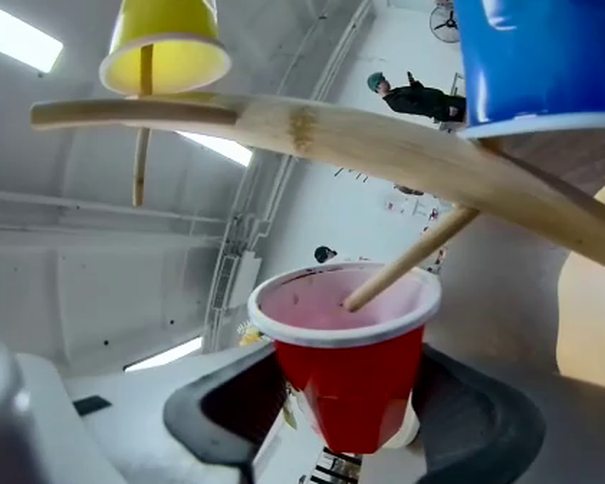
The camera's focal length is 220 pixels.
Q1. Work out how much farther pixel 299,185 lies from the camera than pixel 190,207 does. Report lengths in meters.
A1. About 0.63 meters.

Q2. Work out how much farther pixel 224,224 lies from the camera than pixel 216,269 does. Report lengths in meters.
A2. About 0.61 meters.

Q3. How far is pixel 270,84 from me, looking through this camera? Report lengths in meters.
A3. Maybe 3.22 meters.

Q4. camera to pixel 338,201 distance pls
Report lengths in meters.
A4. The depth is 3.21 meters.

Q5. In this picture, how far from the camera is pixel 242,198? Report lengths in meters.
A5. The depth is 3.25 meters.

